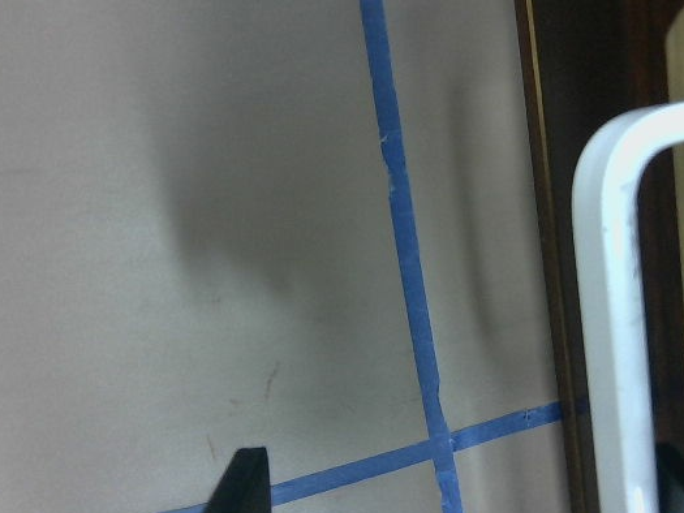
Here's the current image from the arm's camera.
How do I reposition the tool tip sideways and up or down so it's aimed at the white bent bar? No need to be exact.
right: 0.04 meters, up: 0.08 meters
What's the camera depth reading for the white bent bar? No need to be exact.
0.14 meters
